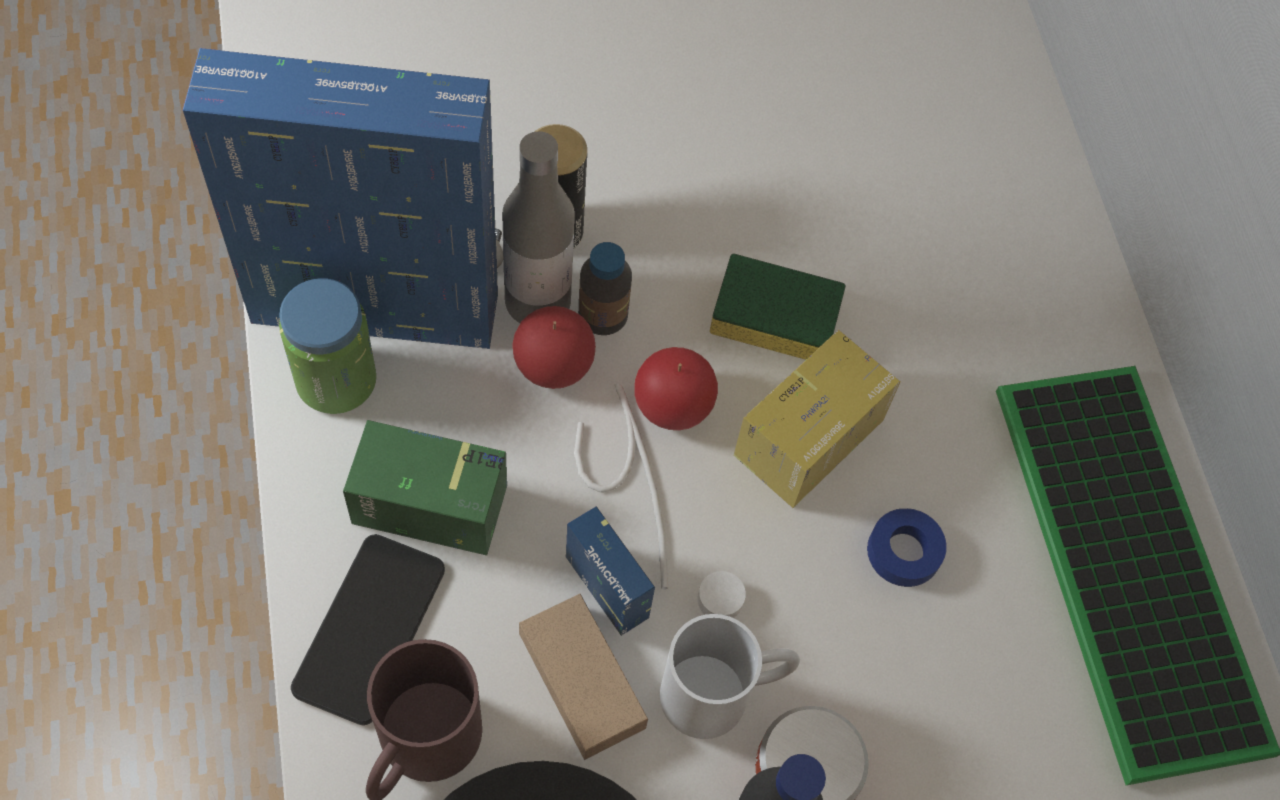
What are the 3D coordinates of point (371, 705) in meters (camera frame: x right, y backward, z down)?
(-0.195, -1.147, 0.222)

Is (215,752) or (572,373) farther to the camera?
(215,752)

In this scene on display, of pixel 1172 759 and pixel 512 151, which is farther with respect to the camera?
pixel 512 151

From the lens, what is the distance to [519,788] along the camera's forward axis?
3.992 feet

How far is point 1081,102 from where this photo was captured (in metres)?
1.536

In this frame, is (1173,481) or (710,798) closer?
(710,798)

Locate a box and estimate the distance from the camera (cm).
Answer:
[582,676], 124.4 cm

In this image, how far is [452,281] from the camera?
51.46 inches

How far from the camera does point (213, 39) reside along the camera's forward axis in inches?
93.44

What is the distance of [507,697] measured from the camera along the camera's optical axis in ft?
4.143

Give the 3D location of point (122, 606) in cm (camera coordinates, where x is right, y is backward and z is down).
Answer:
(-64.3, -196.5, 25.7)

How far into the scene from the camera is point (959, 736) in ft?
4.168

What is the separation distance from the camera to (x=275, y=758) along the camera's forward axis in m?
1.891

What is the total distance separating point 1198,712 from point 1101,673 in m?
0.081

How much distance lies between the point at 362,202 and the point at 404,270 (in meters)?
0.097

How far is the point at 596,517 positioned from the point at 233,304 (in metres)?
1.075

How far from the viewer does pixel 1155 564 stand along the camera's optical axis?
1331 mm

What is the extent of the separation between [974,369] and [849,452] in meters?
0.149
